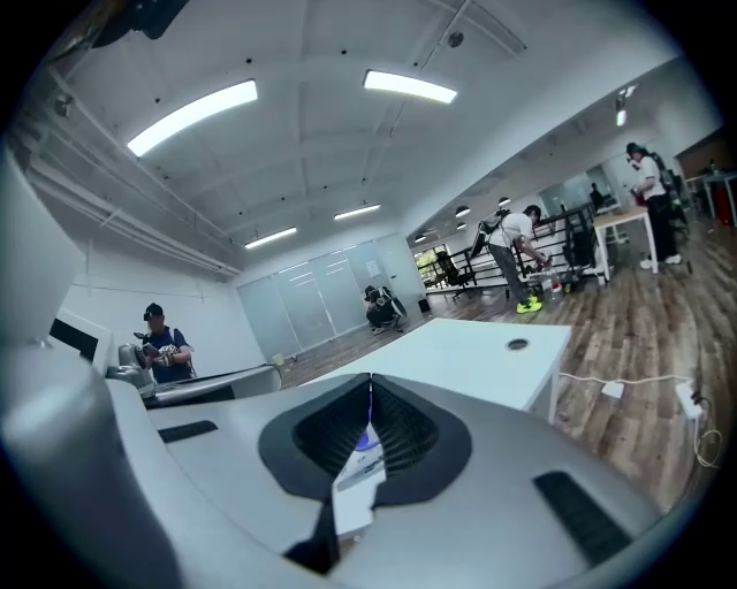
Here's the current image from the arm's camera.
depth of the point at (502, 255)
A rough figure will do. 6 ft
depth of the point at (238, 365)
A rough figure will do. 10 ft
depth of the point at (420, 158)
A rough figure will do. 11 ft
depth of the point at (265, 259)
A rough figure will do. 15 ft
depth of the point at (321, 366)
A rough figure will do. 9 ft
